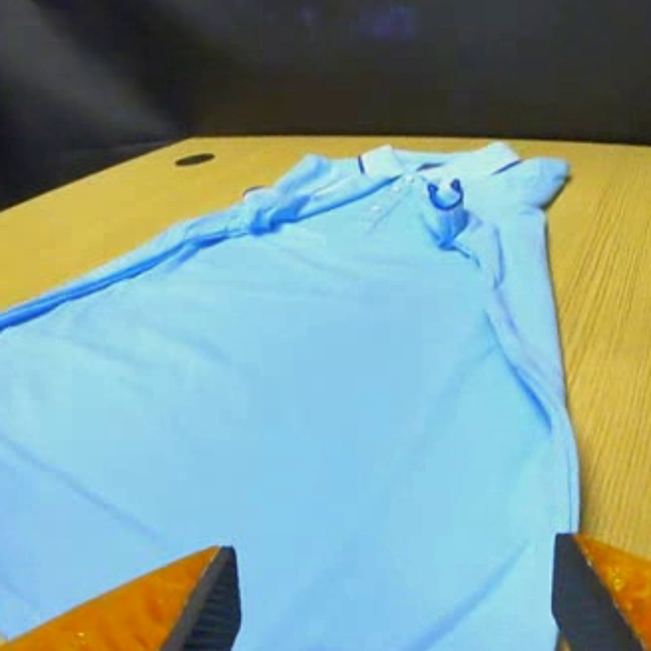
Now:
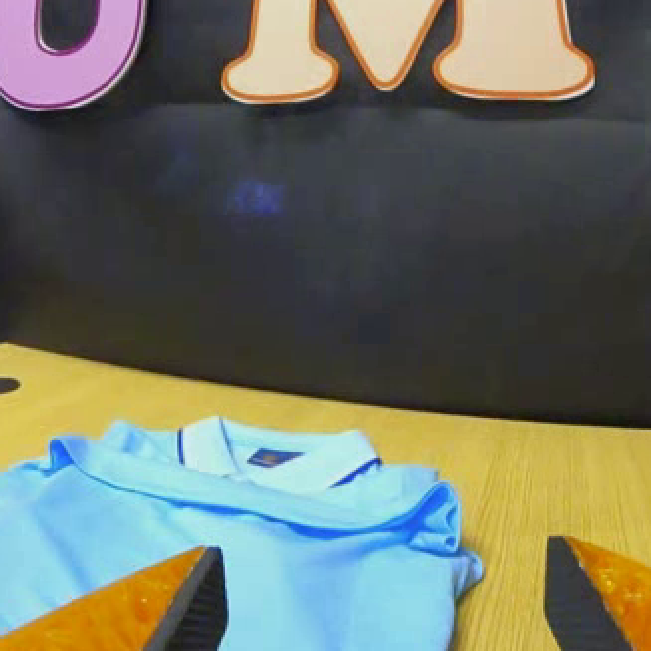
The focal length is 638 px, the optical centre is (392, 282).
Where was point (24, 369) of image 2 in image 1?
[215, 147]
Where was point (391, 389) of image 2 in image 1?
[536, 123]
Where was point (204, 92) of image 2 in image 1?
out of view
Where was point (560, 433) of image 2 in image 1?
out of view
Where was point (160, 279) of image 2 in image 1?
[332, 59]
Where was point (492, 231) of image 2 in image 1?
out of view
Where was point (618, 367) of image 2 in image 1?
out of view
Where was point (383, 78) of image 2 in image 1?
out of view
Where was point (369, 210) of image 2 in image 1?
out of view
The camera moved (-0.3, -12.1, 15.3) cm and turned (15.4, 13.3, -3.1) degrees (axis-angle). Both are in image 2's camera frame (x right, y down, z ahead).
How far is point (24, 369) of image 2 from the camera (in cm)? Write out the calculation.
Match in image 1: (215, 147)
Lens distortion: too large to triangulate
Depth by eye ≈ 65.5 cm
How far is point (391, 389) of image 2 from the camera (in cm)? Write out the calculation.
Match in image 1: (536, 123)
Lens distortion: too large to triangulate
Depth by eye ≈ 64.1 cm
